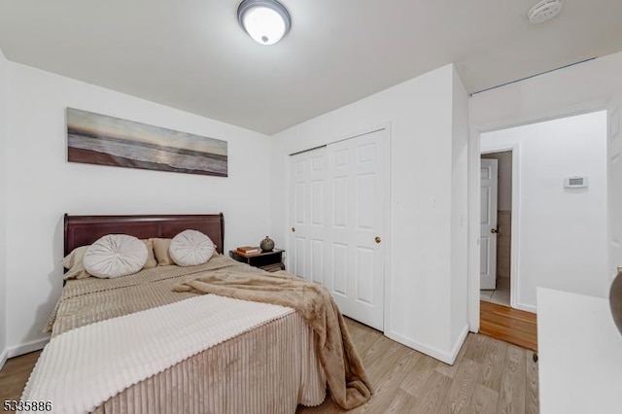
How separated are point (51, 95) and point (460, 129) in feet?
11.9

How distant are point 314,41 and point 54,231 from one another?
2721 mm

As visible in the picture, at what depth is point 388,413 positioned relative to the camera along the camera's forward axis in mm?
1420

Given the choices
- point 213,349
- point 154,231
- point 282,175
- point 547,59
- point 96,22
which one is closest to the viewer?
point 213,349

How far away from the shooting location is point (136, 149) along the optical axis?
8.07 ft

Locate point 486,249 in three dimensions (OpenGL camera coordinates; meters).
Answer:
(2.59, -0.62, -3.43)

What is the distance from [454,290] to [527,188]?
1.84m

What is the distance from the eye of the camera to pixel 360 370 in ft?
5.09

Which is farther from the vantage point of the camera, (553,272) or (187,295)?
(553,272)

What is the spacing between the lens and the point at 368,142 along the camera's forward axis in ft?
7.91

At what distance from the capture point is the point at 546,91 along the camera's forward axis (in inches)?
76.5

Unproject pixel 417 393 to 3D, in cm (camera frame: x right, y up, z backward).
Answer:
(72, -126, -158)

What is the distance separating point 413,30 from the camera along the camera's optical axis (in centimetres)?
151

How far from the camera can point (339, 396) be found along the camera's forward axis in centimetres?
143

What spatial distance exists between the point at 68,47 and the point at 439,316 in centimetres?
351

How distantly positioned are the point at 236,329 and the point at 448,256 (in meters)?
1.64

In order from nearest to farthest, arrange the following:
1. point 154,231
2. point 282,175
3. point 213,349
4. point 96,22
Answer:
point 213,349 < point 96,22 < point 154,231 < point 282,175

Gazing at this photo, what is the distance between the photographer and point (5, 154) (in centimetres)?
186

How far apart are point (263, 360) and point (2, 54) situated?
2915 millimetres

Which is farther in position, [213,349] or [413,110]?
[413,110]

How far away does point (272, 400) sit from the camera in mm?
1226

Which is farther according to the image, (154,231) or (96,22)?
(154,231)

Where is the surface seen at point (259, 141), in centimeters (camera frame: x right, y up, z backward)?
(-78, 101, -357)
